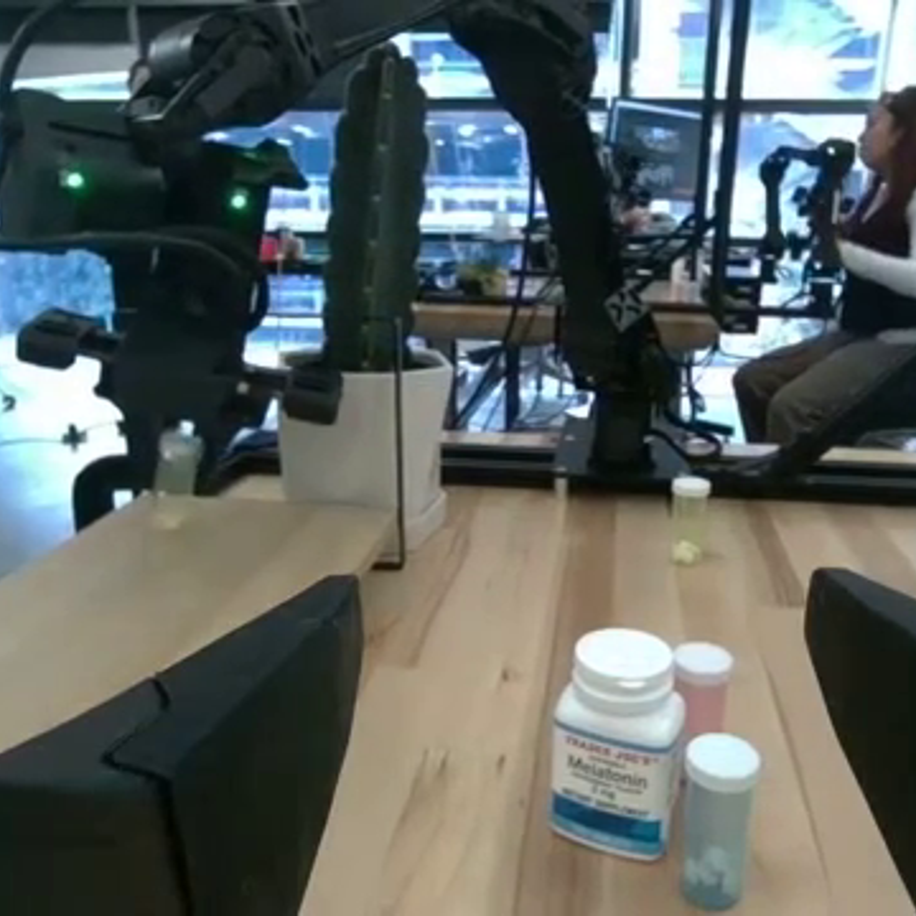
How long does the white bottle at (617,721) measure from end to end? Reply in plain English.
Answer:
Measured along its longest side, the white bottle at (617,721) is about 90mm.
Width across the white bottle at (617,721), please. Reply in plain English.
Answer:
The physical width of the white bottle at (617,721) comes out to 49mm.
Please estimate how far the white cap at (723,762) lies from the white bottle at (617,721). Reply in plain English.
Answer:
The real-world distance between the white cap at (723,762) and the white bottle at (617,721) is approximately 42mm.
